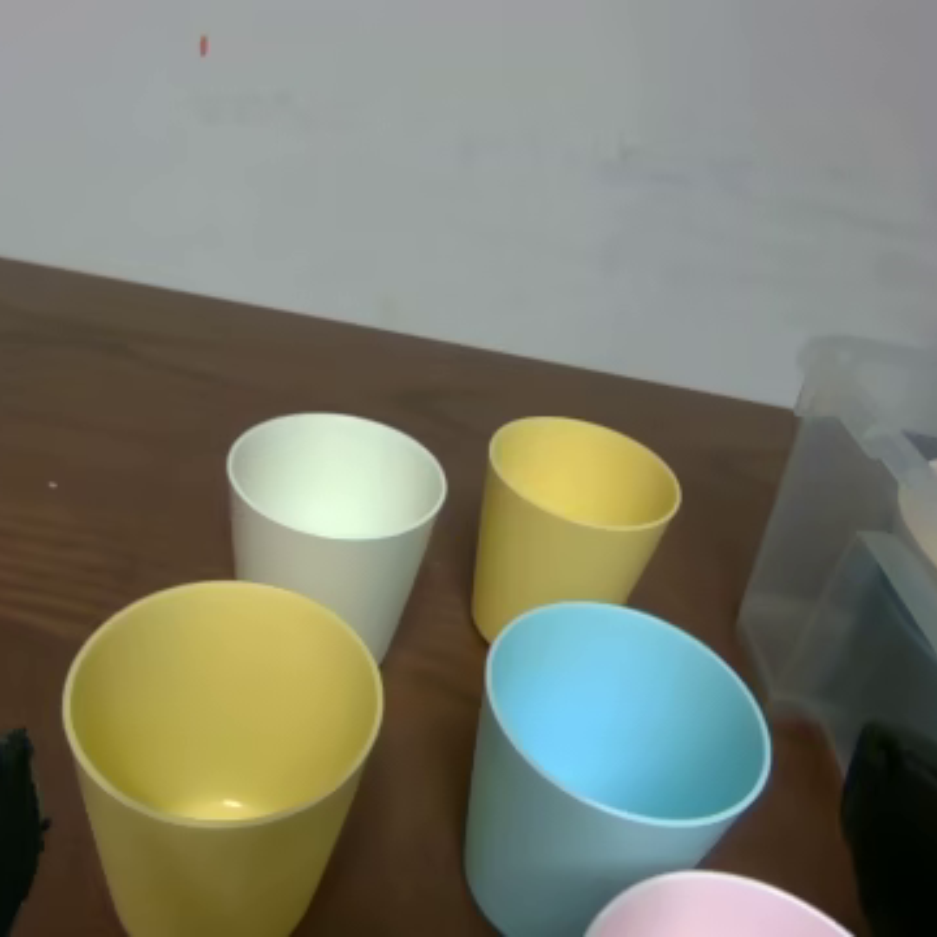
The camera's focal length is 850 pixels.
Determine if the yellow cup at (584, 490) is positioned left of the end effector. No.
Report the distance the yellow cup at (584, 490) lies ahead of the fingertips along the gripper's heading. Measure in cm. Roughly 25.3 cm.
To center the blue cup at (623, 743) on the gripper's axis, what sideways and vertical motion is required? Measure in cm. Shift 6.4 cm right and 12.5 cm down.
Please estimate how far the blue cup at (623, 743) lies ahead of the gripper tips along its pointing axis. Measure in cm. 13.3 cm or so.
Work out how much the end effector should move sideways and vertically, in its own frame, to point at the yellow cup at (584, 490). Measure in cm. Move 6.9 cm right and 9.6 cm down.
